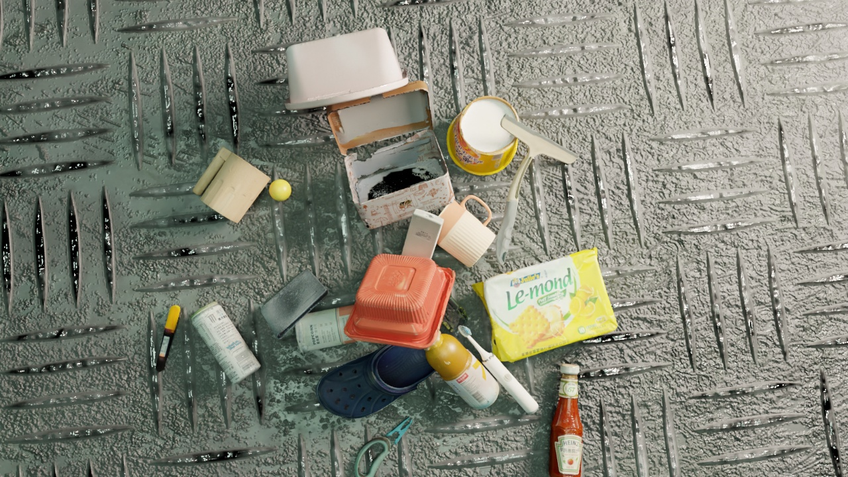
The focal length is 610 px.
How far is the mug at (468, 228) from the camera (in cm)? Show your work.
Opposite edges: (484, 202), (447, 252)
Actual size parallel to the image plane ≈ 11.5 cm
Apparent size = √((484 − 447)² + (252 − 202)²) = 62 px
Distance = focal length × actual size ÷ apparent size = 610 × 11.5 ÷ 62 = 113.1 cm
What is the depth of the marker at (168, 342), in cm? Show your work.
Opposite edges: (176, 305), (159, 371)
Actual size parallel to the image plane ≈ 12.7 cm
Apparent size = √((176 − 159)² + (371 − 305)²) = 68 px
Distance = focal length × actual size ÷ apparent size = 610 × 12.7 ÷ 68 = 113.9 cm
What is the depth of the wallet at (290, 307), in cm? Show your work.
Opposite edges: (268, 325), (318, 278)
Actual size parallel to the image plane ≈ 12.3 cm
Apparent size = √((318 − 268)² + (325 − 278)²) = 69 px
Distance = focal length × actual size ÷ apparent size = 610 × 12.3 ÷ 69 = 108.7 cm
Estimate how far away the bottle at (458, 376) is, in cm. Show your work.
Opposite edges: (434, 343), (494, 402)
Actual size parallel to the image plane ≈ 14.8 cm
Apparent size = √((494 − 434)² + (402 − 343)²) = 84 px
Distance = focal length × actual size ÷ apparent size = 610 × 14.8 ÷ 84 = 107.5 cm
